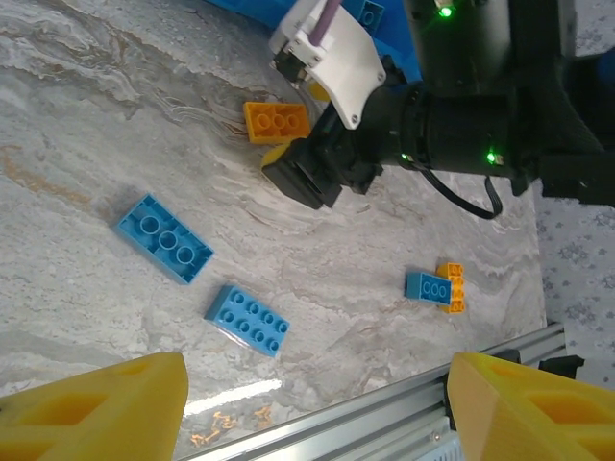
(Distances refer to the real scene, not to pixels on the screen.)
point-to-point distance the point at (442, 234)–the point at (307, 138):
31 centimeters.
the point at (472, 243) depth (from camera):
56 centimeters.
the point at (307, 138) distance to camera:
27 centimeters.
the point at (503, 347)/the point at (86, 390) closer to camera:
The point at (86, 390).
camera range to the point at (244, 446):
31 centimeters.
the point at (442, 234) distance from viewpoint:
51 centimeters.
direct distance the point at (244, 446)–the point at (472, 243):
42 centimeters.
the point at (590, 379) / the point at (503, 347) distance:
27 centimeters.
